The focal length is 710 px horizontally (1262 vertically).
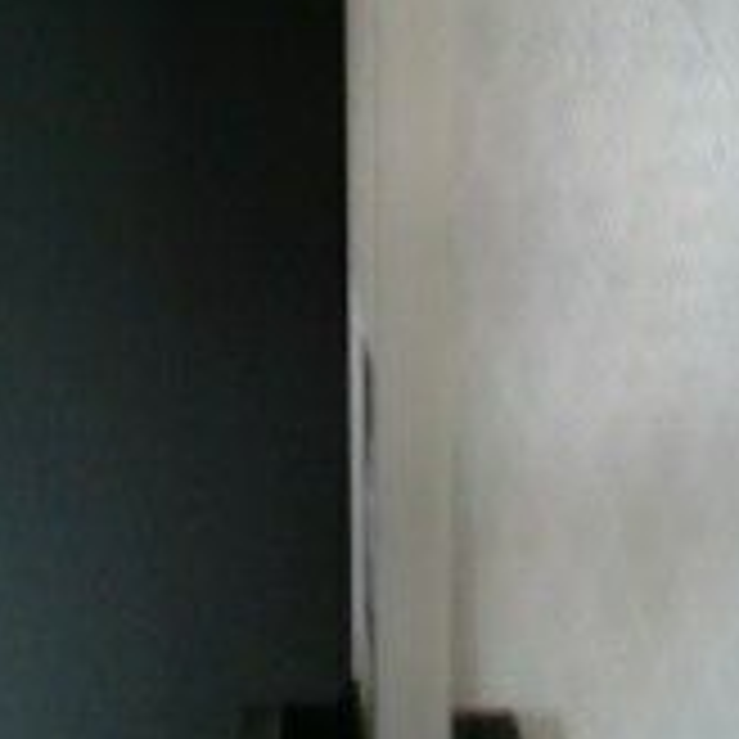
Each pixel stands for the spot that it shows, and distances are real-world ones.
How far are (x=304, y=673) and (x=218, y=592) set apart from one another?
0.015m

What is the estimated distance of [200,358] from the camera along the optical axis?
100 millimetres

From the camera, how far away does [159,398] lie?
0.330ft

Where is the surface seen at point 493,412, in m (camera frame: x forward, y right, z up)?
(0.111, 0.019, -0.004)

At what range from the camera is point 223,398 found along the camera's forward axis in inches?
3.97

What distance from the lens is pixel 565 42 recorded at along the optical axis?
10.6 centimetres

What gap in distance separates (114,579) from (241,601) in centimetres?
1.9

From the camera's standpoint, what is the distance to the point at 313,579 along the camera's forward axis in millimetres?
105

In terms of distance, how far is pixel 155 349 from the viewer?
100mm

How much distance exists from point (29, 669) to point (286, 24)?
65 mm

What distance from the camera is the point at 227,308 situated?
99 millimetres

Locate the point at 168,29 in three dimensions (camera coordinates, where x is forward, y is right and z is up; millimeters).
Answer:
(95, -27, 26)

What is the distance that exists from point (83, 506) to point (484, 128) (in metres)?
0.066

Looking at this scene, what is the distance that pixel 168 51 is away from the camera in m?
0.095
